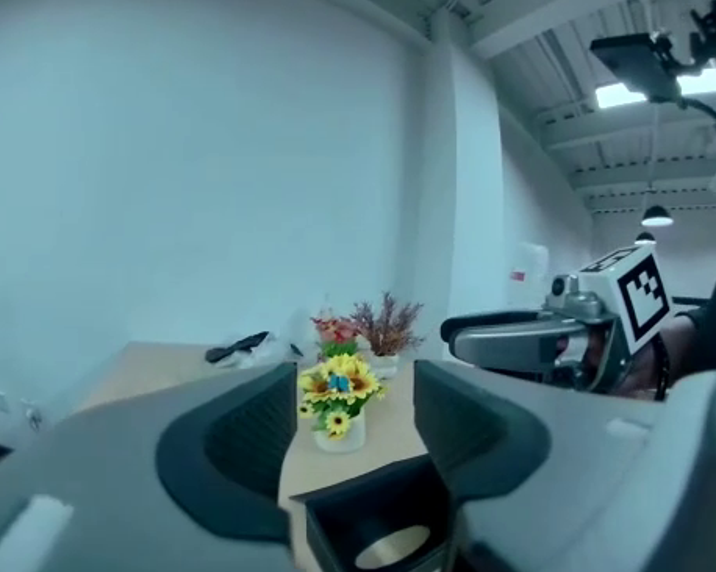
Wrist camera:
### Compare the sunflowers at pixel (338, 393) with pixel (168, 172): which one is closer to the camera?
The sunflowers at pixel (338, 393).

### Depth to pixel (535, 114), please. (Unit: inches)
78.1 in.

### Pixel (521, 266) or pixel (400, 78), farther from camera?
Pixel (521, 266).

